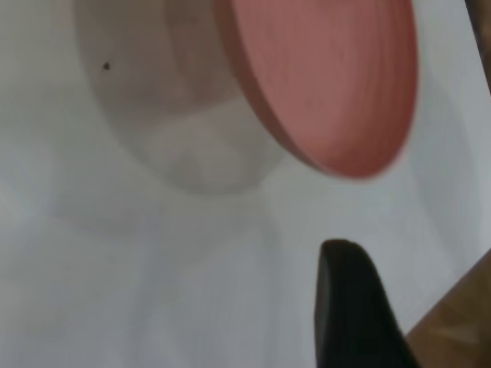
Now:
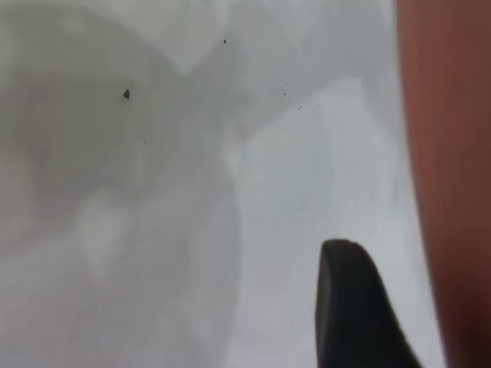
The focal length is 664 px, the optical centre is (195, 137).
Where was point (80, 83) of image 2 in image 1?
[71, 58]
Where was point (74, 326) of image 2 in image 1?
[73, 255]
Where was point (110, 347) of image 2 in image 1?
[104, 274]
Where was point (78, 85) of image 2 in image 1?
[69, 60]
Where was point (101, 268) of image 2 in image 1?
[94, 210]
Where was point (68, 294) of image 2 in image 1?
[67, 230]
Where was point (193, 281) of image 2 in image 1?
[175, 223]
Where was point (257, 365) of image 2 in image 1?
[235, 294]
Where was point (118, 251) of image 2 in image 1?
[109, 196]
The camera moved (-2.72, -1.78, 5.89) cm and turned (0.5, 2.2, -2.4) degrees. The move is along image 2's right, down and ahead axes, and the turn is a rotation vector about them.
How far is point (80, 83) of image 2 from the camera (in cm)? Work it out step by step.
In image 1: (71, 58)
Lens distortion: small
With the camera's turn undone = (71, 58) rotated by (-0.5, -2.2, 2.4) degrees = (48, 58)
Shift in x = 48 - 80 = -32 px
Pixels from centre = 48 - 195 = -147 px
Depth = (focal length * move right - pixels from centre * move ahead) / shift = (664 * (-2.72) - (-147) * 5.89) / (-32) = (-1806.08 - (-865.83)) / (-32) = -940.25 / (-32) = 29.4 cm
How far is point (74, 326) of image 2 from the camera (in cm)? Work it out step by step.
In image 1: (73, 255)
Lens distortion: small
With the camera's turn undone = (73, 255) rotated by (-0.5, -2.2, 2.4) degrees = (41, 256)
Shift in y = 256 - 326 = -70 px
Pixels from centre = 256 - 137 = 119 px
Depth = (focal length * move down - pixels from centre * move ahead) / shift = (664 * (-1.78) - 119 * 5.89) / (-70) = (-1181.92 - 700.91) / (-70) = -1882.83 / (-70) = 26.9 cm
